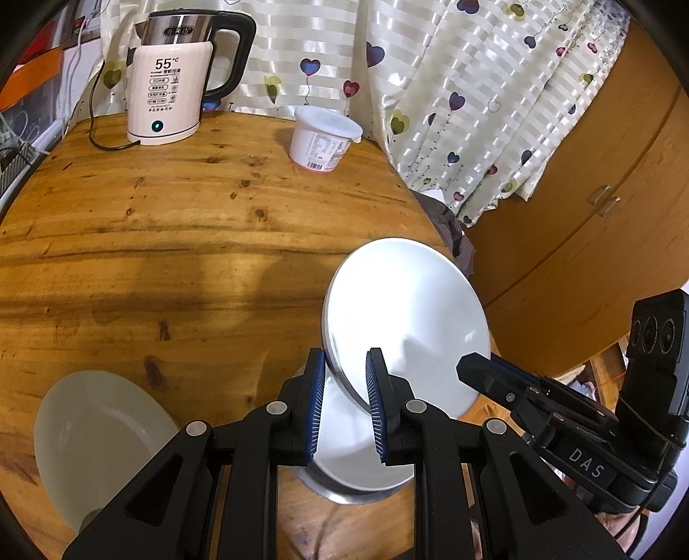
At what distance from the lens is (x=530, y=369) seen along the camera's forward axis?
2.685 ft

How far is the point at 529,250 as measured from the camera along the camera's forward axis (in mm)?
810

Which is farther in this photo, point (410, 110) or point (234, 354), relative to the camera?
point (410, 110)

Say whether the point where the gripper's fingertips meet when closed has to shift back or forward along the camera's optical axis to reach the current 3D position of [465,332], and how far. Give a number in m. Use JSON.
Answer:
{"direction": "forward", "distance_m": 0.034}

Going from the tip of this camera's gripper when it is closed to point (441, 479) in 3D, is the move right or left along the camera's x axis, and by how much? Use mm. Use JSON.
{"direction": "right", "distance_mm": 24}

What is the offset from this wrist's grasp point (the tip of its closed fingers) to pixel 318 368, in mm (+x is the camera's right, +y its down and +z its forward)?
(-10, -2, -26)

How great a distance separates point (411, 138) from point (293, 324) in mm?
653

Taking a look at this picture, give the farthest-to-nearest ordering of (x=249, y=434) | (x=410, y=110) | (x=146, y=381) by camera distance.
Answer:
1. (x=410, y=110)
2. (x=146, y=381)
3. (x=249, y=434)

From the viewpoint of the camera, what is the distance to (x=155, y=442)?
4.84 inches

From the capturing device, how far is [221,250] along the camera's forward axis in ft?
0.863

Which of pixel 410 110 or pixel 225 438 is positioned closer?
pixel 225 438

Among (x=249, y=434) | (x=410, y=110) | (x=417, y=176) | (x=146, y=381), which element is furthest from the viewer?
(x=417, y=176)

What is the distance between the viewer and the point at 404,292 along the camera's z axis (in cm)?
17.4

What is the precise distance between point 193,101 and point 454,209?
3.124ft

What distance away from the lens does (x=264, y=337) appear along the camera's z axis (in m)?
0.233

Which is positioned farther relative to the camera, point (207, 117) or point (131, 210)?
point (207, 117)

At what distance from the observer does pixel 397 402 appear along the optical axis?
0.082 m

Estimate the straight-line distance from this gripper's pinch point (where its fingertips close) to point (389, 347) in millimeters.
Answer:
51

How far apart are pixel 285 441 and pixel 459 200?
1048 mm

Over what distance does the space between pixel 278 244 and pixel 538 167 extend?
97.0 cm

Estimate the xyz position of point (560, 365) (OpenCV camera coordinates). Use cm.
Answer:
(80.8, 28.4, 70.6)

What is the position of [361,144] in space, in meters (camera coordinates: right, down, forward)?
(0.045, -0.354, 0.581)

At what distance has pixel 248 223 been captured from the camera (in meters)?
0.300

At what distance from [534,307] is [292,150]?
95.7 centimetres

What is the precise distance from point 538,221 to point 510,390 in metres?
0.959

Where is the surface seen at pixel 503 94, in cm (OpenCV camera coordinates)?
(51.4, -62.1, 55.6)
